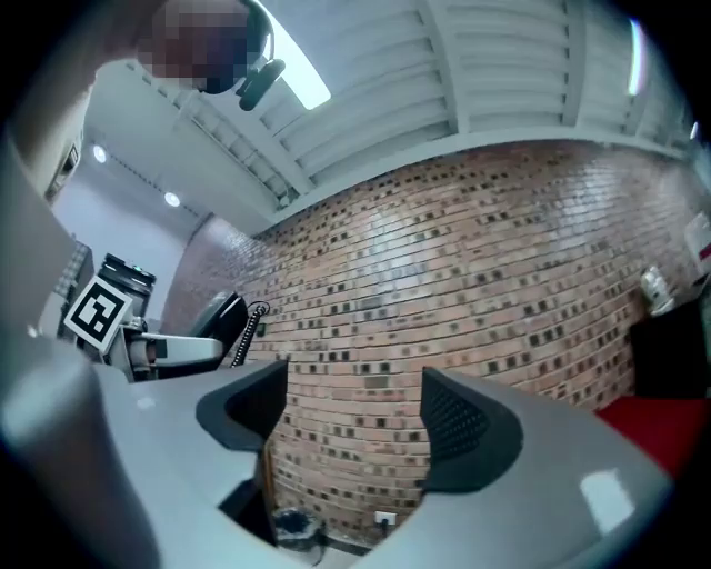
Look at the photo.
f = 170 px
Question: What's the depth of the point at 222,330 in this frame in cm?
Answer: 20.4cm

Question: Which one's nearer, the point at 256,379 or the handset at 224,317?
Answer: the point at 256,379

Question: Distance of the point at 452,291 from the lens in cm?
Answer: 64.9cm

